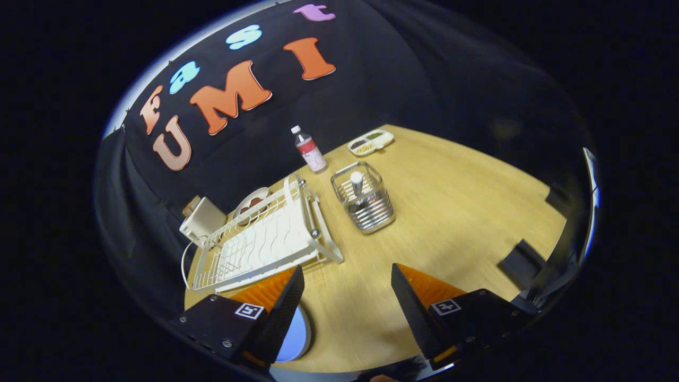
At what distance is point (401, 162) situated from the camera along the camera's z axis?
426mm

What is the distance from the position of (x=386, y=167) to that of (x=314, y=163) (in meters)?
0.242

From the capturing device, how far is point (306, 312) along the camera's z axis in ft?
0.707

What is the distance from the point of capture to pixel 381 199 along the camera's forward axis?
25.9 centimetres

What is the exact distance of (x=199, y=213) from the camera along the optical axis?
48.9 cm

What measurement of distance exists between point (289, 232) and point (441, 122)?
0.947 meters

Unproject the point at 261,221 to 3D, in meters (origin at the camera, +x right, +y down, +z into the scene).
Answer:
(-0.257, 0.083, 0.492)

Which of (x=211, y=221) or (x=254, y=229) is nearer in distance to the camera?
(x=254, y=229)

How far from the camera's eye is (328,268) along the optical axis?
27.7 cm

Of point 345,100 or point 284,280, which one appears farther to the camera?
point 345,100

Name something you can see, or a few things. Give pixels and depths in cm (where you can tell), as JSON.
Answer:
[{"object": "round white dish", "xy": [246, 202], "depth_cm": 65.9}, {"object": "small bottle", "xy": [308, 149], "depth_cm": 52.0}, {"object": "divided tray", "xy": [370, 141], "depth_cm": 56.5}, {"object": "spoon", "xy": [357, 183]}]

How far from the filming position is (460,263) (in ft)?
0.599

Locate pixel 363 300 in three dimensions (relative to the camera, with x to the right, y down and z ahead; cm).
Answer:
(2.7, 16.5, 20.4)

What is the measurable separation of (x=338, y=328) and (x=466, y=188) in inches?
13.57

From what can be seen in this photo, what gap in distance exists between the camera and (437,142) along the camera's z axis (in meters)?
0.417

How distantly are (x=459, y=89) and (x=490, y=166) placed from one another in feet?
1.885

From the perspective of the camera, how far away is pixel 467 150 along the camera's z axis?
336 mm

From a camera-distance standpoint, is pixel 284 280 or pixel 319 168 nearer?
pixel 284 280
